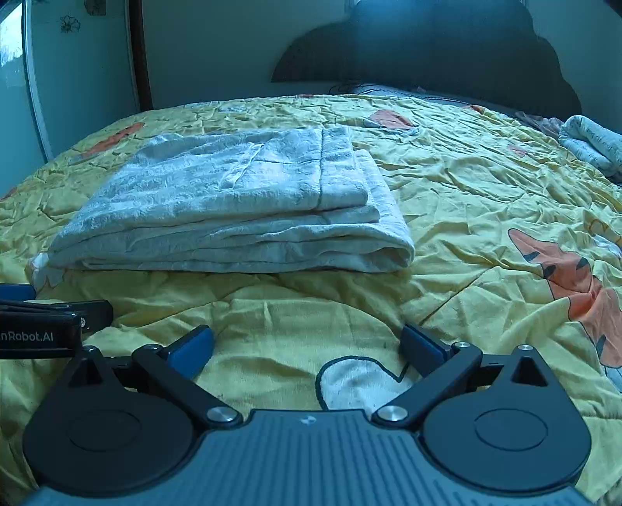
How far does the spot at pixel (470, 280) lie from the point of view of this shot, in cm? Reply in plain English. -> The distance from the camera to the spot at pixel (470, 280) is 17.0 cm.
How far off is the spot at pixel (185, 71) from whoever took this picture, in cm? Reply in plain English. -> The camera sees the spot at pixel (185, 71) at a depth of 120.8 cm.
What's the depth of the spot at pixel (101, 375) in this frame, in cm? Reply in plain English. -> Measured from the camera, the spot at pixel (101, 375) is 6.1 cm away.
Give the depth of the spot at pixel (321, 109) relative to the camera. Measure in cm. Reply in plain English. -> From the lens, the spot at pixel (321, 109) is about 55.2 cm away.
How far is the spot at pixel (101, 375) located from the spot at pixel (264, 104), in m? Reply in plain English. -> The straight-line distance between the spot at pixel (101, 375) and the spot at pixel (264, 104) is 0.690 m.
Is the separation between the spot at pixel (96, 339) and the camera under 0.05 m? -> No.
